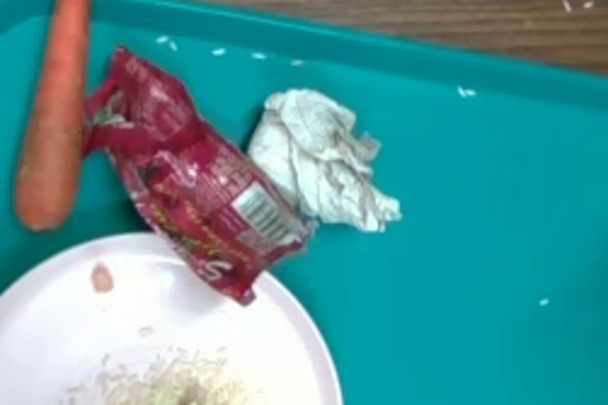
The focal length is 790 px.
> Would a coin placed midway between the red wrapper and the white tissue be on the left of the white tissue in the photo?
A: yes B: no
A: yes
> If a pointer landed on the white tissue when it was meant for the red wrapper, which direction would correct it, right or left?
A: left B: right
A: left
